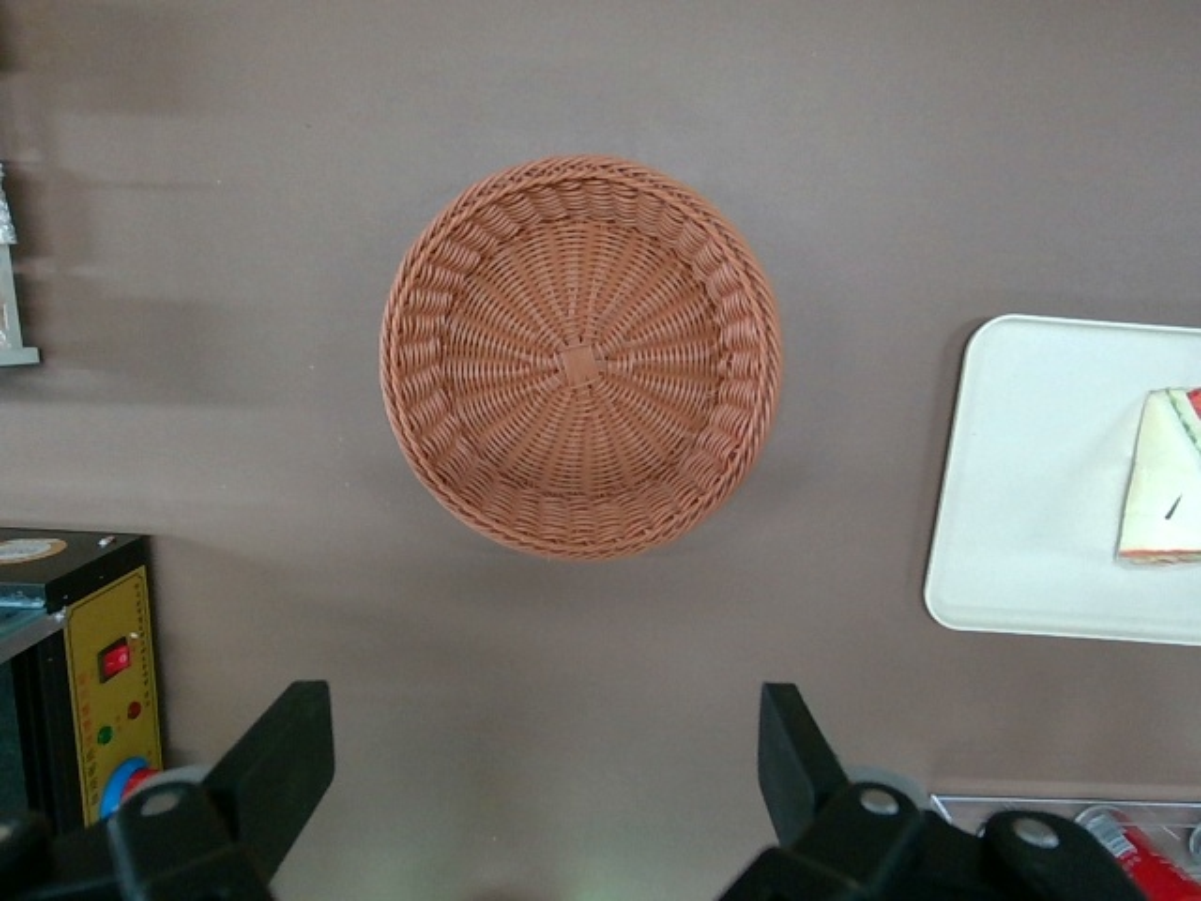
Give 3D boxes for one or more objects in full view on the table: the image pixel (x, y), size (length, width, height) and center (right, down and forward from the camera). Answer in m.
1. round wicker basket: [580, 355], [0.285, 0.283, 0.059], [-0.015, -0.065, 0.561] m

